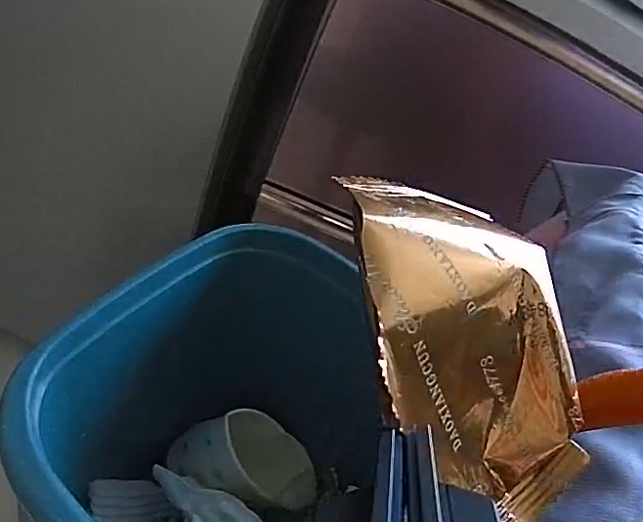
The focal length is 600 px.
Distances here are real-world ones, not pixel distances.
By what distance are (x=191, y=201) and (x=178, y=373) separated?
370 mm

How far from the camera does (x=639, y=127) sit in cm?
58.1

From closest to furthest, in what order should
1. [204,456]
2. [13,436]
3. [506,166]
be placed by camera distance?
[13,436] < [204,456] < [506,166]

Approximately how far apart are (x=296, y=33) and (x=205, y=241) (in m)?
0.441

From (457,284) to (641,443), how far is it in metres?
0.135

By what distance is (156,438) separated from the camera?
33.8 cm

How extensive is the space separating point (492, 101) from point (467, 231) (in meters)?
0.507

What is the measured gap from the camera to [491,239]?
0.155 m

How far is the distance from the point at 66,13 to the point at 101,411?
1.498ft

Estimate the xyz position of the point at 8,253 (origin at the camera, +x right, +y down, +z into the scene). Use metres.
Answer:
(-0.454, -0.016, 0.785)

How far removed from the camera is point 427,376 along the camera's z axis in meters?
0.129

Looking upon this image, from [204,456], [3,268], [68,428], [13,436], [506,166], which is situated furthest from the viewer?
[3,268]

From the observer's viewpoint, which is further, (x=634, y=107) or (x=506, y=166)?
(x=506, y=166)

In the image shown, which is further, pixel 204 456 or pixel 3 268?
pixel 3 268

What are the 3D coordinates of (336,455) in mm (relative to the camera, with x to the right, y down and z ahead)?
(8, 120, 361)

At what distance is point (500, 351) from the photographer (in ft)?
0.464

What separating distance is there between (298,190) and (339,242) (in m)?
0.086

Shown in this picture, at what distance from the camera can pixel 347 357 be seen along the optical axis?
32.5cm

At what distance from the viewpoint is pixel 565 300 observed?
1.013ft

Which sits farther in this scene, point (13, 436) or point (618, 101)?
point (618, 101)

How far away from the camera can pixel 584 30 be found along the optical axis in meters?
0.540

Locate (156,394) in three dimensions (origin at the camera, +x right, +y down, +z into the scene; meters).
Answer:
(-0.093, 0.072, 0.320)

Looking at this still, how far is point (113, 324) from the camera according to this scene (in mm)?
250
